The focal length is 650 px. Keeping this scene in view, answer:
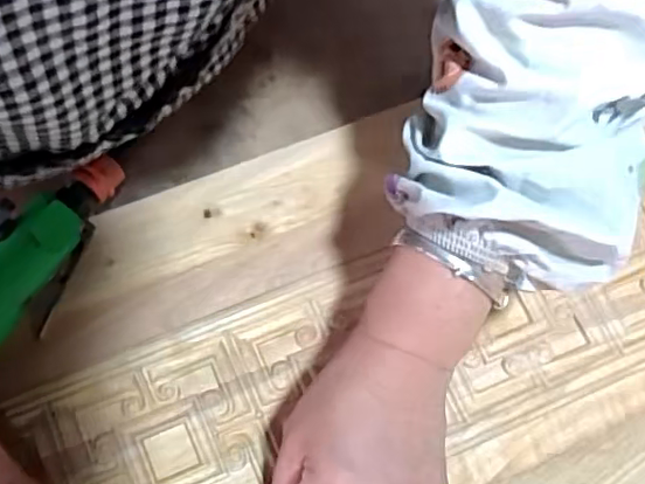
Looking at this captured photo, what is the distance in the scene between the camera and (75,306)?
40.4 centimetres

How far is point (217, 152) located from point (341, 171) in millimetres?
90

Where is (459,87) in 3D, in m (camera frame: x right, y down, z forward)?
(0.061, -0.066, 0.312)

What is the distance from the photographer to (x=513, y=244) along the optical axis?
0.997 feet

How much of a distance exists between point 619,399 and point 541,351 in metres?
0.057

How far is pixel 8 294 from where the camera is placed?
1.268 feet

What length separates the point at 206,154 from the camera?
47.7 cm

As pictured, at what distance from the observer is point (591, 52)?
283mm

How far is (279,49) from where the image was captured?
20.25 inches

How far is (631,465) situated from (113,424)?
319 millimetres

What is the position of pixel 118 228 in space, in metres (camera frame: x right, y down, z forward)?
(-0.133, -0.005, 0.430)

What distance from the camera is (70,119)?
29.7 cm

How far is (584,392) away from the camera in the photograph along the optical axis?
0.411m

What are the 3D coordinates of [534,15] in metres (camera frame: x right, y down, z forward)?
(0.085, -0.087, 0.286)

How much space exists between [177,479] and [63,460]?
6.8 cm

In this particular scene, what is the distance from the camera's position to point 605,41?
28.1 centimetres
